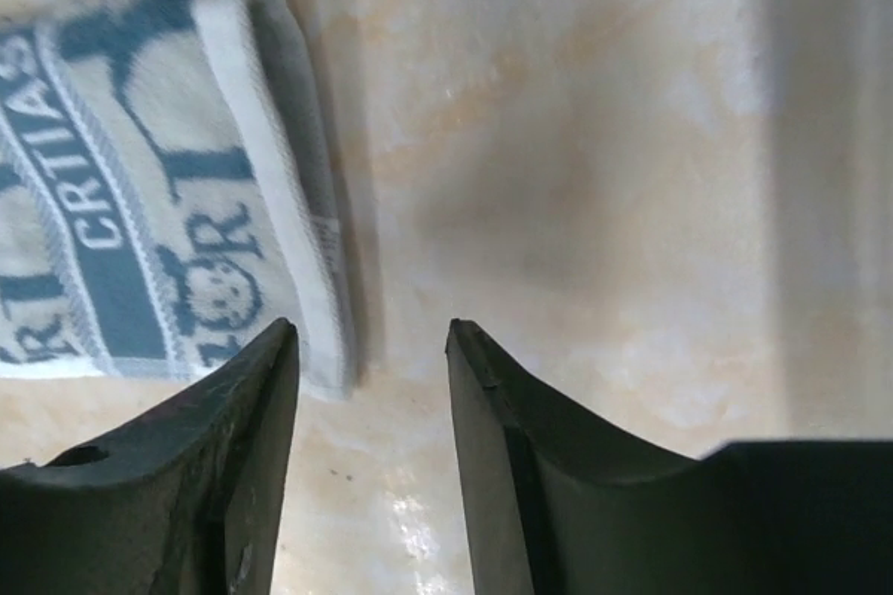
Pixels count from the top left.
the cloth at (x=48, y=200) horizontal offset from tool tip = 10.4 cm to the left.
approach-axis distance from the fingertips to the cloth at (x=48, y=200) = 5.9 cm.
